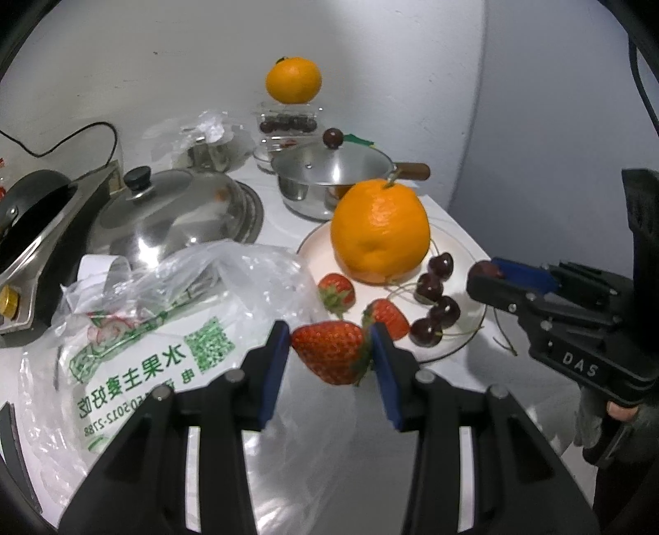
With pixel x increasing to the right, is the plastic bag located at x=172, y=329's x-coordinate minus the image centre's x negative or positive?
negative
Which border of the frame, right or left, lies nearest the plastic bag located at x=172, y=329?
left
